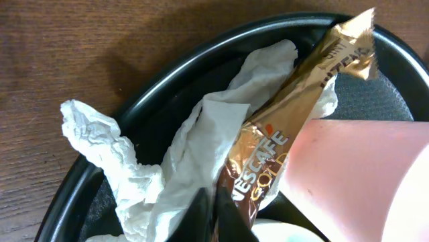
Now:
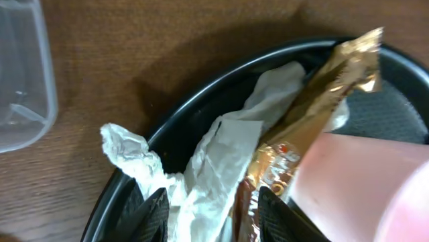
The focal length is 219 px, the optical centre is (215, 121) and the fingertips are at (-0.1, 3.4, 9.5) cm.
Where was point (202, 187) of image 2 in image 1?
[181, 179]
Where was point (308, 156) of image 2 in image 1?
[298, 141]
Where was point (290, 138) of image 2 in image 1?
[277, 117]
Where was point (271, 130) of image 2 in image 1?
[257, 112]
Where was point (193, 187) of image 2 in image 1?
[171, 180]
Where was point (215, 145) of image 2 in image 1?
[196, 132]
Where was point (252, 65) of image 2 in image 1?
[236, 41]
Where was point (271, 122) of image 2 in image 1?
[258, 105]
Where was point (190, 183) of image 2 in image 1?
[167, 177]
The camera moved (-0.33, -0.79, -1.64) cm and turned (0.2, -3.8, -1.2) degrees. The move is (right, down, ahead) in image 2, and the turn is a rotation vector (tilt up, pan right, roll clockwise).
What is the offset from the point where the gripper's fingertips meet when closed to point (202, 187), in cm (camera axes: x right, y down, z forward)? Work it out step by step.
In image 1: (181, 179)
Lens distortion: small
Without the rotation = (181, 179) rotated by (-0.2, 3.8, 1.2) degrees = (195, 179)
Shift in y = 179 - 187 = -8 px, too small to triangulate
Depth ≈ 12.5 cm
Right of the camera = (x - centre x) × depth / focal length = (202 - 215) × 12.5 / 219 = -0.7 cm
Down from the camera = (y - centre y) × depth / focal length = (187 - 121) × 12.5 / 219 = 3.8 cm
Offset = (right, down, depth) - fingertips = (-0.7, 3.8, 12.5) - (-0.1, 3.4, 9.5) = (-0.6, 0.4, 3.0) cm
Between the fingers? no
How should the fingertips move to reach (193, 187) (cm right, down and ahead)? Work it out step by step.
In image 1: (171, 180)
Lens distortion: small
Without the rotation = (171, 180) rotated by (-0.2, 3.8, 1.2) degrees = (185, 179)
Shift in x = 185 - 193 = -8 px, too small to triangulate
Depth ≈ 12.6 cm
Right of the camera = (x - centre x) × depth / focal length = (193 - 215) × 12.6 / 219 = -1.3 cm
Down from the camera = (y - centre y) × depth / focal length = (187 - 121) × 12.6 / 219 = 3.8 cm
Offset = (right, down, depth) - fingertips = (-1.3, 3.8, 12.6) - (-0.1, 3.4, 9.5) = (-1.2, 0.4, 3.1) cm
Between the fingers? no
